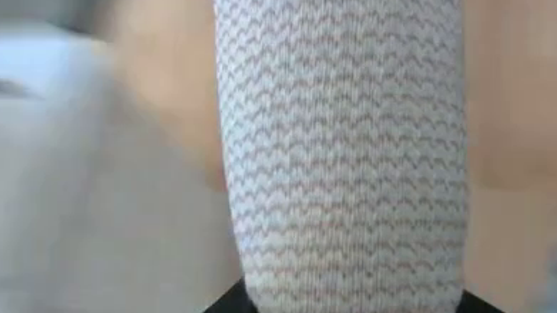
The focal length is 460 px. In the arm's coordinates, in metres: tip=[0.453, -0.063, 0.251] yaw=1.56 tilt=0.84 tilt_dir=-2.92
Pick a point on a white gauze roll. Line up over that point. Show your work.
White gauze roll: at (336, 168)
Going straight down, the gripper lands at: (342, 283)
Gap right in the picture ≈ 0.007 m
Gap up in the picture ≈ 0.005 m
Picture right, in the arm's axes = (cos(yaw), sin(yaw)) = (cos(1.56), sin(1.56)) = (0.011, 1.000)
Picture up, in the arm's axes = (-sin(yaw), cos(yaw)) = (-1.000, 0.011)
Move = gap right × picture right + gap up × picture up = 0.007 × (0.011, 1.000) + 0.005 × (-1.000, 0.011) = (-0.005, 0.007) m
Goal = tip + move = (0.453, -0.063) + (-0.005, 0.007) = (0.448, -0.056) m
Distance to move = √((-0.005)² + 0.007²) = 0.009 m
Lined up already (within 0.02 m)? 0.009 < 0.02, so yes
